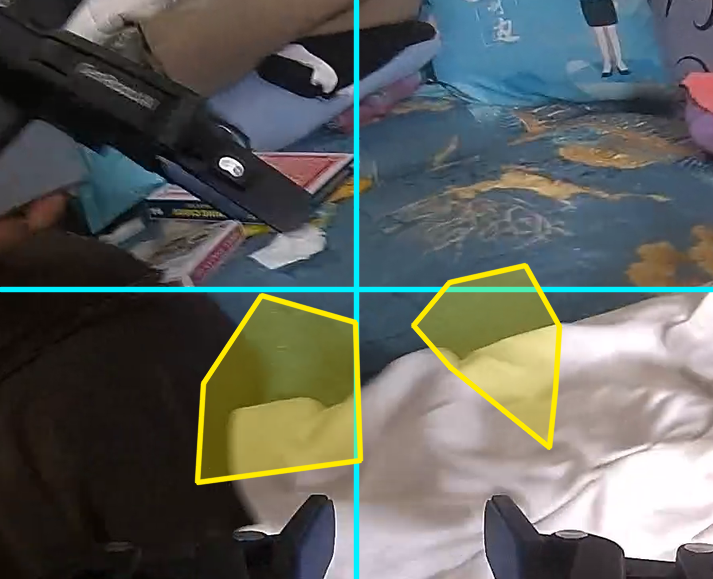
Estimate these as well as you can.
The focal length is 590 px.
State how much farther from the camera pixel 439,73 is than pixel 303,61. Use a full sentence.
Pixel 439,73 is more remote from the camera than pixel 303,61 by 0.125m.
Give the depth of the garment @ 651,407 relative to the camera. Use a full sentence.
From the viewpoint of this photo, the garment @ 651,407 is 0.207m away.
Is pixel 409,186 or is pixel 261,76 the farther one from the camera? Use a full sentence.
Checking pixel 409,186 against pixel 261,76, the farther from the camera turns out to be pixel 261,76.
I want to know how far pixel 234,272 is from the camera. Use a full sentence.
Looking through the camera, pixel 234,272 is about 0.422m away.
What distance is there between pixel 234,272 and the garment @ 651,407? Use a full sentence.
Pixel 234,272 and the garment @ 651,407 sit about 0.301m from each other.
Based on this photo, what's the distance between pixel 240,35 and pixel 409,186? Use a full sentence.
The distance of pixel 240,35 from pixel 409,186 is about 0.278m.
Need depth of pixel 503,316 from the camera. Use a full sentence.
The range from the camera to pixel 503,316 is 0.329m.
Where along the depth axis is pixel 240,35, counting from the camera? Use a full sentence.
The distance between the lens and pixel 240,35 is 0.614m.
